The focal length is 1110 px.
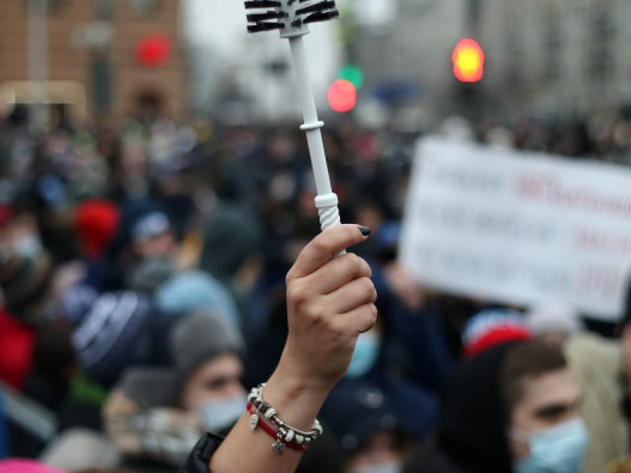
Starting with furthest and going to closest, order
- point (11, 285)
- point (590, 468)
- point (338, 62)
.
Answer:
point (338, 62) → point (11, 285) → point (590, 468)

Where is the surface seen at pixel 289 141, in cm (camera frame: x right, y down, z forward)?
(-47, -170, 2004)

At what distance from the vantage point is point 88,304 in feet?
21.2

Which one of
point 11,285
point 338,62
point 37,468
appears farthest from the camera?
point 338,62

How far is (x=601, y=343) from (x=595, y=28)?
3641 centimetres

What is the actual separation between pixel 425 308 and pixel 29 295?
257 centimetres

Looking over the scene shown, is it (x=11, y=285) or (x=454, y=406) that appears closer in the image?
(x=454, y=406)

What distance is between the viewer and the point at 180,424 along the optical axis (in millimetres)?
3771

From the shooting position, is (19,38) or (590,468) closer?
(590,468)

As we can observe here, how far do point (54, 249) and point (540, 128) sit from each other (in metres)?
23.4

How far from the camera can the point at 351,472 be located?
13.4 ft

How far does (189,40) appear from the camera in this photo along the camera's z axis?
205 feet

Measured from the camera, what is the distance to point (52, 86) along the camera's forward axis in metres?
51.0

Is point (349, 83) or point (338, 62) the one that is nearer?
point (349, 83)

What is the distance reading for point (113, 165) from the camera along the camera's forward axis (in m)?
14.3

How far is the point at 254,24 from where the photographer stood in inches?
68.1

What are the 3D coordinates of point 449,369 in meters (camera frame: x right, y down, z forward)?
(0.69, 0.69, 5.74)

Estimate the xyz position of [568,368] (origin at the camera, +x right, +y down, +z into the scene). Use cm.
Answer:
(77, 40, 336)

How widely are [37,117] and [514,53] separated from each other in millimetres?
36040

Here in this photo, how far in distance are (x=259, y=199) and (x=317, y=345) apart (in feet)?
43.9

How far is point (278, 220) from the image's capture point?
31.3 feet

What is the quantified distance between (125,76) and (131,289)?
1881 inches

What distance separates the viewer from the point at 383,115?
6977cm
